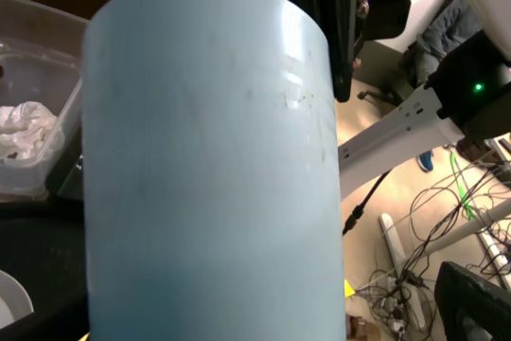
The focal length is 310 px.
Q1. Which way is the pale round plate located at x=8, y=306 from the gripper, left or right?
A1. The answer is left.

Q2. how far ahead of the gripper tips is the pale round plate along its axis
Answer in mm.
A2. It's 178 mm.

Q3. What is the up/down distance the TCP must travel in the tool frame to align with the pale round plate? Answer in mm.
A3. The pale round plate is 226 mm down.

